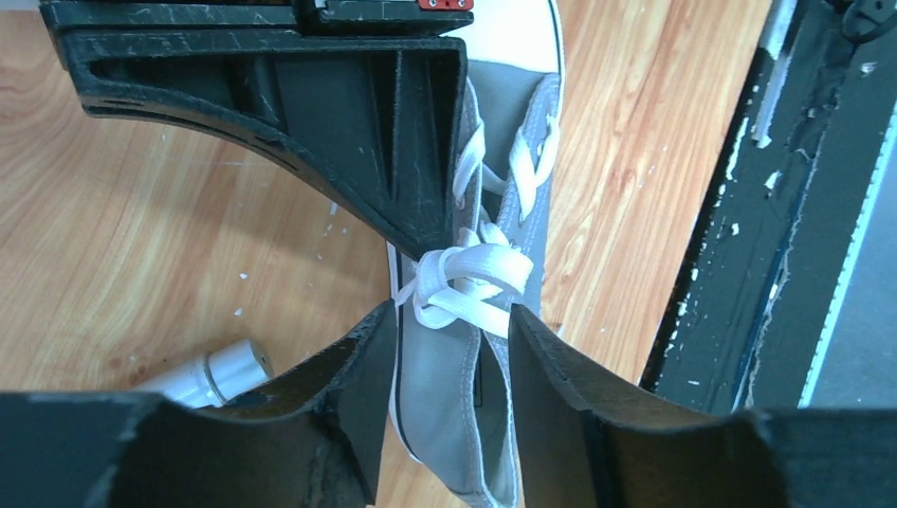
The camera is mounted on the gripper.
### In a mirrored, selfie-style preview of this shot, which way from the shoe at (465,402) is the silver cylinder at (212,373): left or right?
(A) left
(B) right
B

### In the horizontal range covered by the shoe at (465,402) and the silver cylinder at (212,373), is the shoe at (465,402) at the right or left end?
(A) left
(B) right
B

